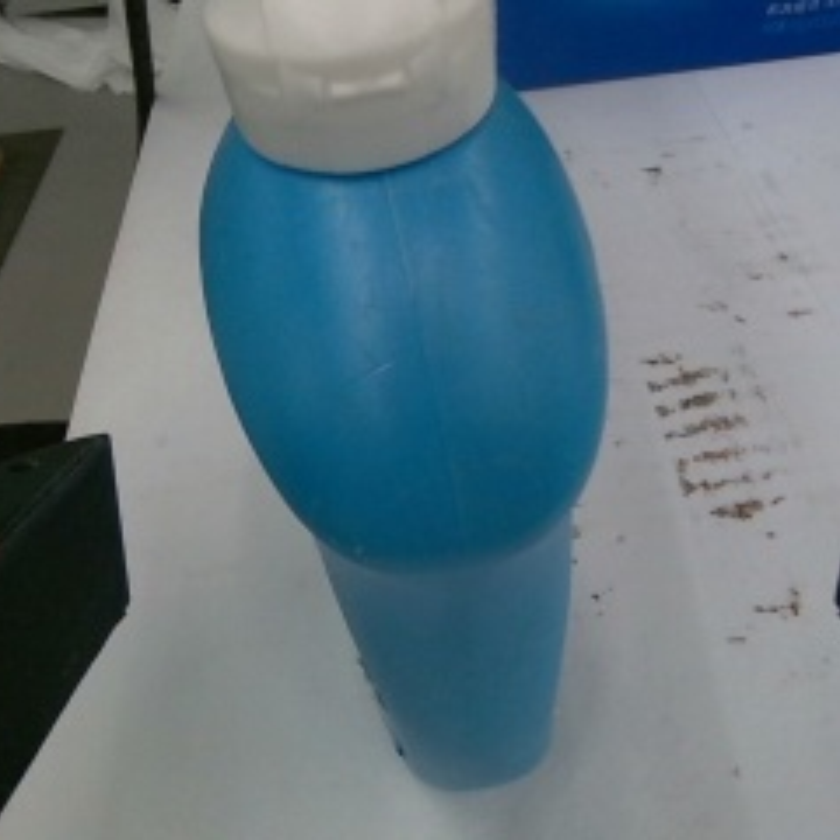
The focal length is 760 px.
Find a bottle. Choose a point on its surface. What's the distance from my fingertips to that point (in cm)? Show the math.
Where the fingertips would meet: at (468, 463), depth ≈ 11.2 cm
Bottle: at (411, 404), depth ≈ 8.6 cm
Forward = object depth - fingertip depth = 8.6 - 11.2 = -2.6 cm
Right of the fingertips ≈ -0.8 cm
Down from the fingertips ≈ -0.8 cm
Straight-line distance = √(forward² + right² + down²) = √((-2.6)² + (-0.8)² + (-0.8)²) = 2.8 cm
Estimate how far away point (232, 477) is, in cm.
27.5
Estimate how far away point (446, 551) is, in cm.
9.2
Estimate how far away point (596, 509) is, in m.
0.251
